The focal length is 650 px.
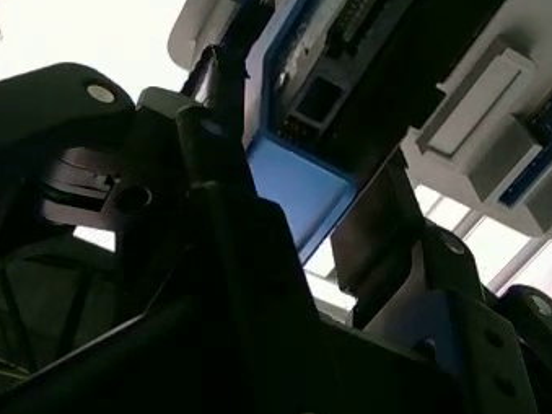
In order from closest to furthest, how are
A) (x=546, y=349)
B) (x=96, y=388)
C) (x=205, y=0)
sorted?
(x=96, y=388)
(x=546, y=349)
(x=205, y=0)

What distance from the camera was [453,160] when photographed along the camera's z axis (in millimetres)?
290

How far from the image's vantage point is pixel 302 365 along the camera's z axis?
0.07m

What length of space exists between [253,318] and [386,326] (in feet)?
0.16

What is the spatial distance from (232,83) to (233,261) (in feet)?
0.20

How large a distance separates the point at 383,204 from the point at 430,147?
0.16 metres

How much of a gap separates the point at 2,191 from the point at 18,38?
207 millimetres

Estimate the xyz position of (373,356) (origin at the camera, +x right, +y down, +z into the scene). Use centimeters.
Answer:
(1.3, 2.0, 8.8)

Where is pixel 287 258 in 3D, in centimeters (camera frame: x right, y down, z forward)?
(0.1, 0.7, 8.7)

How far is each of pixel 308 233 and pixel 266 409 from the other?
0.209 feet

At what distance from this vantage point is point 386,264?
0.415 feet

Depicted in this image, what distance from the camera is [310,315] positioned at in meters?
0.08

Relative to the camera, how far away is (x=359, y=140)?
0.12 m

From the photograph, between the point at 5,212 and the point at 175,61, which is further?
the point at 175,61

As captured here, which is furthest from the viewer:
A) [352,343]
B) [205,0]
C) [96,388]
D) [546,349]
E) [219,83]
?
[205,0]

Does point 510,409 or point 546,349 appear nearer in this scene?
point 510,409

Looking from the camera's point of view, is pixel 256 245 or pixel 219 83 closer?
pixel 256 245

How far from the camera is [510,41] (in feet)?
0.87

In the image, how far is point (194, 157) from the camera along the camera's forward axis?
4.09 inches

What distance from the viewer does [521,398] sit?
8.7cm

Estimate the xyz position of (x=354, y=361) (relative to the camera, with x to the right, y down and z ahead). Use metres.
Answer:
(0.010, 0.020, 0.086)

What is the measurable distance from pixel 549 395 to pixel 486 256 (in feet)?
0.82

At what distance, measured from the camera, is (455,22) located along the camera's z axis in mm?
108
